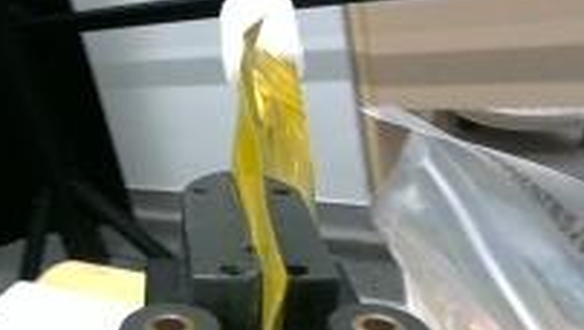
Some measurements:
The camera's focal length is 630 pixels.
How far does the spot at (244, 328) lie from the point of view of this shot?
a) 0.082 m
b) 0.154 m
a
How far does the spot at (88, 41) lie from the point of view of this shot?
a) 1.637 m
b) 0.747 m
a
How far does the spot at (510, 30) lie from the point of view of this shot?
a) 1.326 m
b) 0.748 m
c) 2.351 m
a
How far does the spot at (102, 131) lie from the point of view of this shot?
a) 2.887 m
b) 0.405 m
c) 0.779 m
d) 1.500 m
d
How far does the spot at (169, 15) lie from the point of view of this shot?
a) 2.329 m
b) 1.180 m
b
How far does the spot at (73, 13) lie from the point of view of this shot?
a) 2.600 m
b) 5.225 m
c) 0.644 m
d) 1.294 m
d
